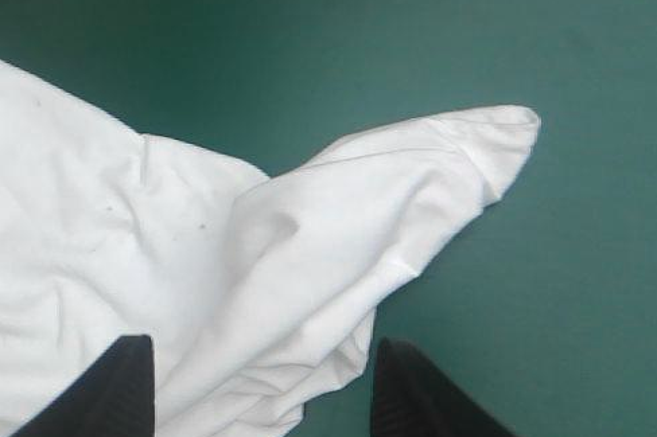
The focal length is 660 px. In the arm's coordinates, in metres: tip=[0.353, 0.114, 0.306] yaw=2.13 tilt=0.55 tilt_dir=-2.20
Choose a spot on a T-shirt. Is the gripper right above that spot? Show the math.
T-shirt: pixel (0, 214)
Where the gripper would land: (348, 336)
Offset right in the image: about -0.200 m
Offset up in the image: about 0.063 m
Image right, in the arm's axes = (cos(yaw), sin(yaw)) = (cos(2.13), sin(2.13)) = (-0.531, 0.848)
Image up, in the arm's axes = (-sin(yaw), cos(yaw)) = (-0.848, -0.531)
Move = offset right * image right + offset up * image up = -0.200 * (-0.531, 0.848) + 0.063 * (-0.848, -0.531) = (0.053, -0.203) m
Goal = tip + move = (0.353, 0.114) + (0.053, -0.203) = (0.406, -0.089) m
Length of the move = sqrt(0.053^2 + (-0.203)^2) = 0.210 m
Lined up (within 0.02 m)? 0.210 >= 0.02, so no
